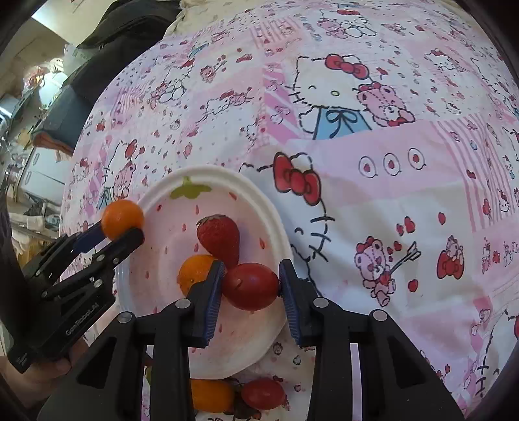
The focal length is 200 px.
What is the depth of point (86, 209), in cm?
25.8
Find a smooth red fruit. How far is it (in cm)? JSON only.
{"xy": [251, 286], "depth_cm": 9.8}
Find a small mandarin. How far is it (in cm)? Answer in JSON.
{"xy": [194, 272], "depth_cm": 14.4}
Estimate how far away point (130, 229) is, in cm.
15.3
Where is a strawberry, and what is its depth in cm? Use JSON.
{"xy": [218, 238], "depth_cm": 15.3}
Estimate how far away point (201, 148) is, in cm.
20.0
